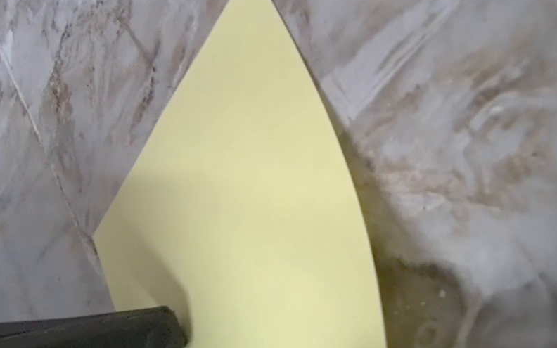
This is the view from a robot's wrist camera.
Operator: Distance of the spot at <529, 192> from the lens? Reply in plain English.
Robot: Approximately 8.5 centimeters.
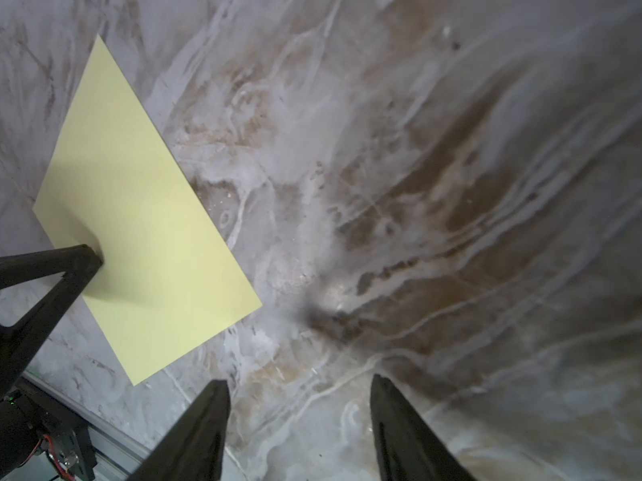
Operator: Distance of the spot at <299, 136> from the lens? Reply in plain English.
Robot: Approximately 9.7 centimeters.
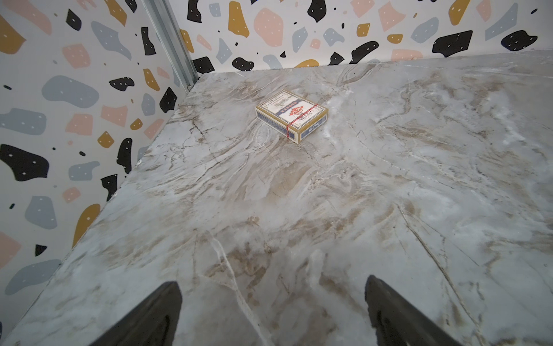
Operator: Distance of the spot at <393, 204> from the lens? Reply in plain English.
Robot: Approximately 18.2 centimeters.
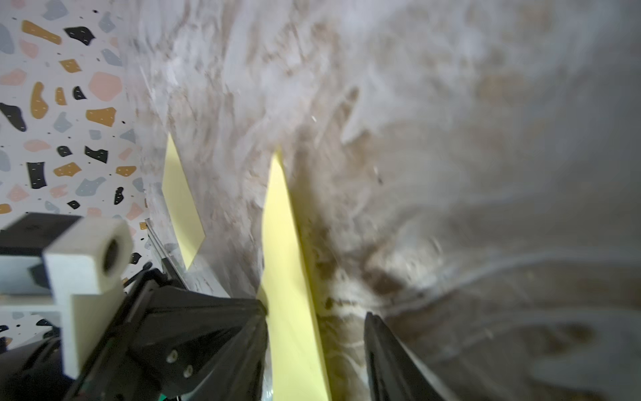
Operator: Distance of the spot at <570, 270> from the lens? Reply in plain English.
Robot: Approximately 5.6 centimeters.
